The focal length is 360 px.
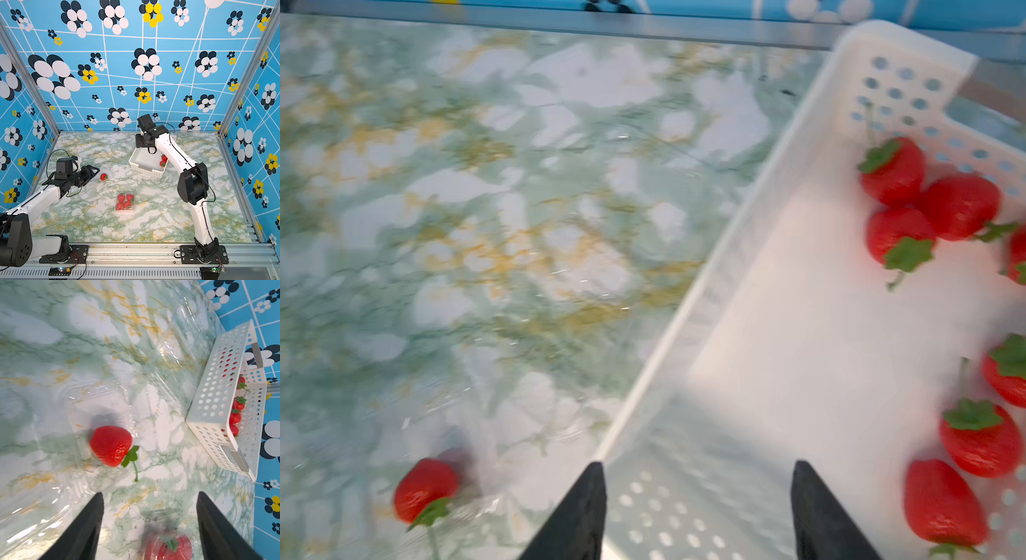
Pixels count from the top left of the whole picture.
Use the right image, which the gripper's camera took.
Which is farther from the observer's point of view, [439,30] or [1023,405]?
[439,30]

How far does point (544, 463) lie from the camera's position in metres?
0.284

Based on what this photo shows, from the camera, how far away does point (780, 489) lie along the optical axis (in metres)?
0.235

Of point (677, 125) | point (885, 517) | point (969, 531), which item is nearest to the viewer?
point (969, 531)

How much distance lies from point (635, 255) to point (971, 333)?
9.24 inches

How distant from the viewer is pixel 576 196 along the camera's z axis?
12.16 inches

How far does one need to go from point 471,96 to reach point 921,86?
363 millimetres

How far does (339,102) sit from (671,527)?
0.485 m

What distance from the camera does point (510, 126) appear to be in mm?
337

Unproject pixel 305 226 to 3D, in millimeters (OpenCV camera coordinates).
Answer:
(-332, -49, 385)

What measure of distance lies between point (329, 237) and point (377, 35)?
0.655ft

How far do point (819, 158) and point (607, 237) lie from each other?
6.78 inches

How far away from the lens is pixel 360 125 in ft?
1.268

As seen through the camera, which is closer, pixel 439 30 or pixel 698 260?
pixel 698 260

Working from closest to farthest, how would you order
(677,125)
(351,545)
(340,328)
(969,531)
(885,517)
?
(969,531) < (885,517) < (677,125) < (351,545) < (340,328)

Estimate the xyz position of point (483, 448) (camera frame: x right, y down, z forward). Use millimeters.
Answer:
(-130, 124, 299)

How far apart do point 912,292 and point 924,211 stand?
51mm

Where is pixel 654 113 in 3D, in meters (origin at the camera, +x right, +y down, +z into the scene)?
(0.004, -0.129, 0.301)

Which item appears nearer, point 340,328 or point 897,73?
point 897,73

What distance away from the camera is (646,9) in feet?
1.092

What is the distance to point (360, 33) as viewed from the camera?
40.9cm

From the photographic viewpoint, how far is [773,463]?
238 millimetres

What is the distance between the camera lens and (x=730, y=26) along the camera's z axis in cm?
30.4
